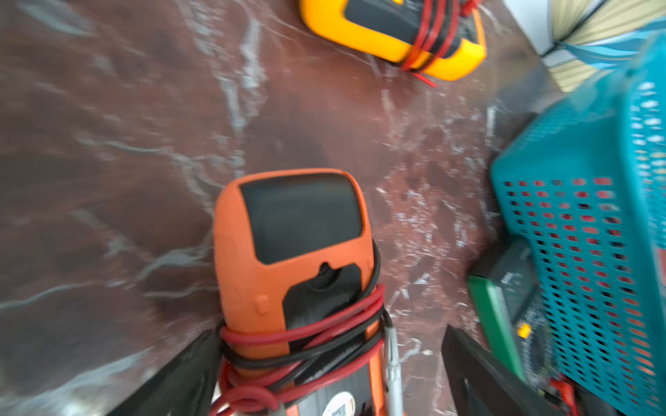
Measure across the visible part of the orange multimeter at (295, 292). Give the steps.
Physical span: about 7.3 cm
Opposite edges: (220, 294), (382, 291)
Apparent span = sqrt((382 - 220)^2 + (294 - 291)^2) = 162 px
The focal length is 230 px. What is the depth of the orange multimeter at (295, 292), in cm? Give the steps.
Depth = focal length * physical span / apparent span = 230 * 7.3 / 162 = 10.4 cm
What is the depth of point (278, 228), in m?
0.094
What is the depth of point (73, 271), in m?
0.097
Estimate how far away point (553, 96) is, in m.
0.364
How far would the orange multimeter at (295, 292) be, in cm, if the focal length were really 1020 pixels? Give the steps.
Depth = focal length * physical span / apparent span = 1020 * 7.3 / 162 = 46.0 cm
